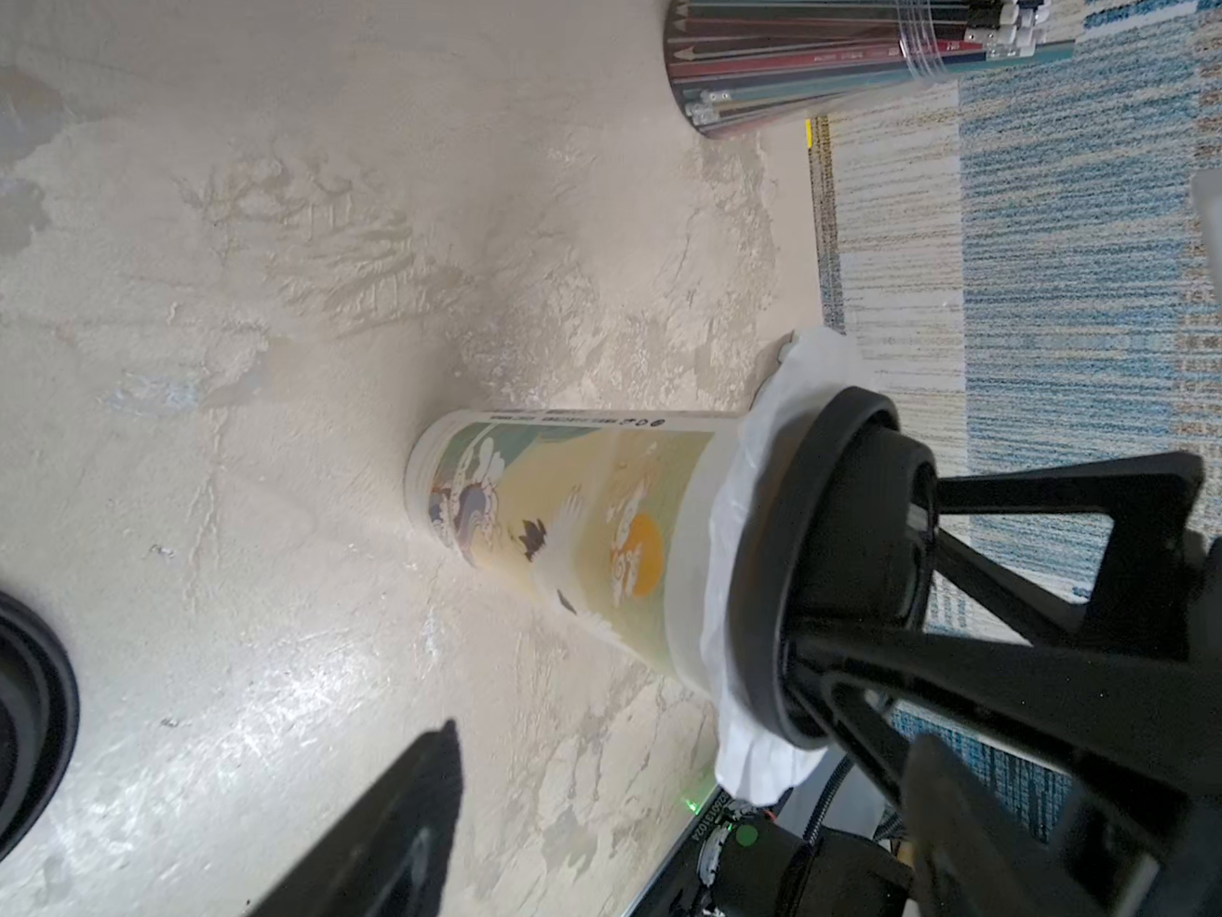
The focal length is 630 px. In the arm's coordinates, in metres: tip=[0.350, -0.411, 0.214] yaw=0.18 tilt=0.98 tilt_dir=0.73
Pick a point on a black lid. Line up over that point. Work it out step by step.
Black lid: pixel (826, 453)
Going straight down, the gripper lands at: (243, 565)
Offset right in the image: about 0.065 m
Offset up in the image: about 0.040 m
Image right, in the arm's axes = (cos(yaw), sin(yaw)) = (cos(0.18), sin(0.18)) = (0.984, 0.179)
Image up, in the arm's axes = (-sin(yaw), cos(yaw)) = (-0.179, 0.984)
Move = offset right * image right + offset up * image up = 0.065 * (0.984, 0.179) + 0.040 * (-0.179, 0.984) = (0.057, 0.051) m
New position = tip + move = (0.350, -0.411) + (0.057, 0.051) = (0.407, -0.360) m
Distance to move = sqrt(0.057^2 + 0.051^2) = 0.076 m
Already lined up (within 0.02 m)? 0.076 >= 0.02, so no
